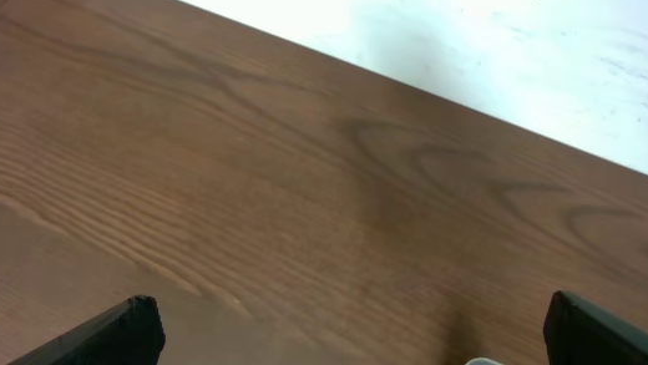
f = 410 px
Along the viewing direction, how far away is the point at (116,170)? [m] Roughly 0.485 metres
What is the depth value of the point at (313,155)? [m] Roughly 0.503 metres
distance camera the point at (307,165)
[m] Roughly 0.497 metres
Is it more than 0.2 metres from the camera to the point at (616,102)? Yes or no? Yes
Give the 3D distance separating the point at (528,339) and the point at (616,102). [m] Roughly 0.281 metres
How much farther from the viewer is the point at (447,110) than the point at (528,339)? [m] Roughly 0.117 metres
i need the depth for the point at (433,344)
[m] Roughly 0.417 metres
